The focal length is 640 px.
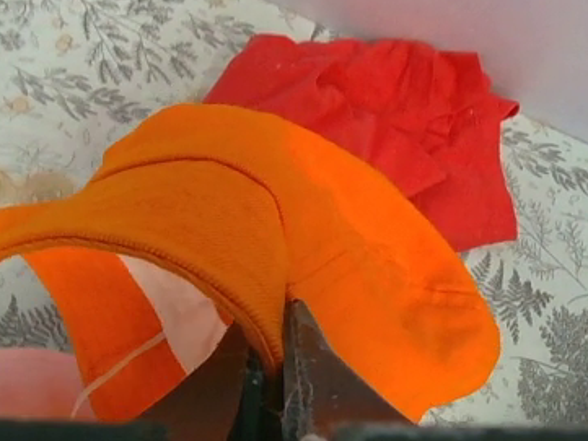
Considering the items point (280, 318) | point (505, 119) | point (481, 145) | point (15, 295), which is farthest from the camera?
point (505, 119)

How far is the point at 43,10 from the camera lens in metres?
0.502

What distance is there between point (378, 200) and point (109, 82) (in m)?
0.372

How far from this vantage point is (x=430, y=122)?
1.700 ft

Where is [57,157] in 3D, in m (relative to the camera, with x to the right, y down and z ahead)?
(-0.177, -0.047, 0.472)

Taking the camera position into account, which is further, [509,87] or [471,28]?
[509,87]

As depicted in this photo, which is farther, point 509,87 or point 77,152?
point 509,87

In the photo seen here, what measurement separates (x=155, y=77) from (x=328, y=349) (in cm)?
43.7

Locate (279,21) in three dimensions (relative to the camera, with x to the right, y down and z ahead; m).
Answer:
(-0.013, -0.169, 0.543)

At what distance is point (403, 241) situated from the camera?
7.22 inches

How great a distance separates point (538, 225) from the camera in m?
0.542

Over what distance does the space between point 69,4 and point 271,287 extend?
1.519 feet

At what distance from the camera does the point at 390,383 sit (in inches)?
6.37

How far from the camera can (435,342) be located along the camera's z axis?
0.173 m

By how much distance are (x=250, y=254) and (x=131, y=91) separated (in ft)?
1.349

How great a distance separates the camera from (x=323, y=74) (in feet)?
1.565

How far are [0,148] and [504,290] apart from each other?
0.406 metres

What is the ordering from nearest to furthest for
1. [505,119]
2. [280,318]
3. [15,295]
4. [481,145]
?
1. [280,318]
2. [15,295]
3. [481,145]
4. [505,119]

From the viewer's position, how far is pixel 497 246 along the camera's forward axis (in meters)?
0.529

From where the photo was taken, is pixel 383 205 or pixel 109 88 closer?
pixel 383 205

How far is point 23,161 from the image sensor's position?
0.466 metres

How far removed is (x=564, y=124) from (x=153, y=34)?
1.179ft

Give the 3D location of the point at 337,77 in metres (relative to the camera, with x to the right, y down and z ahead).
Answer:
(0.033, -0.109, 0.488)
